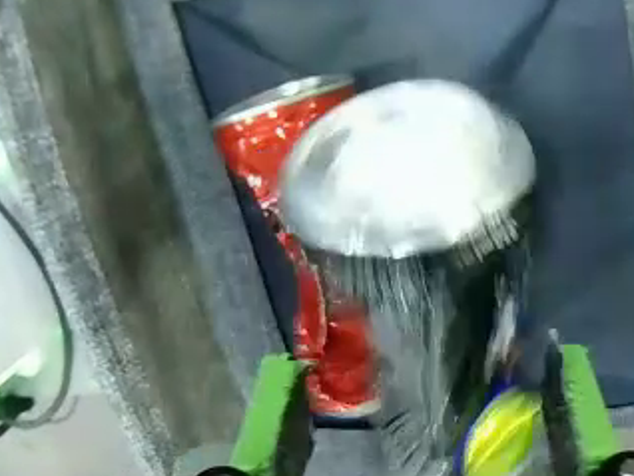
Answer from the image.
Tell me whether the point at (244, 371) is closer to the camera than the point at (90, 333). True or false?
false
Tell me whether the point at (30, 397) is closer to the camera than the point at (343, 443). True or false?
false
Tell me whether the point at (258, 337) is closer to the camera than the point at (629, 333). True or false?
false
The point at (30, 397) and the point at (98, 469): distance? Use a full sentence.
As the crow flies, the point at (30, 397) to the point at (98, 469) is 118.4 cm.
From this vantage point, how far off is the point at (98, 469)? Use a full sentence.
Judging by eye, the point at (98, 469) is 166.4 cm from the camera.
